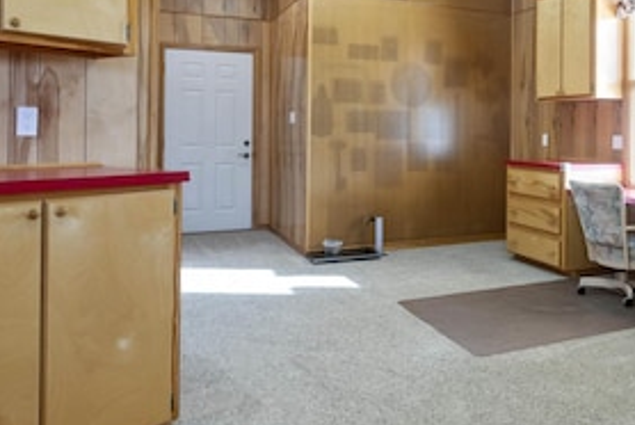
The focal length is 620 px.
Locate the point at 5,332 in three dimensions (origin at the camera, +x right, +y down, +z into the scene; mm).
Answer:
(-833, 314, 2074)

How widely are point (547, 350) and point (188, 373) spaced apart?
5.53 ft

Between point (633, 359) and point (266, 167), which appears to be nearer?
point (633, 359)

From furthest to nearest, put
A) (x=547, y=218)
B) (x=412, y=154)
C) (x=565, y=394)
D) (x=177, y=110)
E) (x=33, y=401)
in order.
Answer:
(x=177, y=110) → (x=412, y=154) → (x=547, y=218) → (x=565, y=394) → (x=33, y=401)

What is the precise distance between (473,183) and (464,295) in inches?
87.8

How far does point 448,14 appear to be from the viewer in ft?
19.2

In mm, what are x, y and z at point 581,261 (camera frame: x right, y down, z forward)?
(2011, 388, 4461)

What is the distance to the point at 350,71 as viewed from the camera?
5.69 metres

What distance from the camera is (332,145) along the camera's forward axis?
5741mm

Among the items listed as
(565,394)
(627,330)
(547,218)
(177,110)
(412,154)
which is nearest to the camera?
(565,394)

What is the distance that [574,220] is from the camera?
14.6 feet

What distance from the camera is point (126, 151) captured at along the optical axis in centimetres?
277

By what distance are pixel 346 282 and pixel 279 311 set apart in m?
0.82

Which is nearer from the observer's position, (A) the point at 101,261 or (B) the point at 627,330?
(A) the point at 101,261

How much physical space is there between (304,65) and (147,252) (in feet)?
12.2

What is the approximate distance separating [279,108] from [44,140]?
444 cm

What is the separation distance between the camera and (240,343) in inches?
137

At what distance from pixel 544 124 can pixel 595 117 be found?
726 millimetres

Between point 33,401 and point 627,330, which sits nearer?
point 33,401

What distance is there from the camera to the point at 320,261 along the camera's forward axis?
5.48 meters

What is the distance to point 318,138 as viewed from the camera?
18.7ft

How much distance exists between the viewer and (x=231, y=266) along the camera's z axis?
5465 millimetres

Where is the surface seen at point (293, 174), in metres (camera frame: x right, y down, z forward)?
(-0.18, -0.39, 6.26)
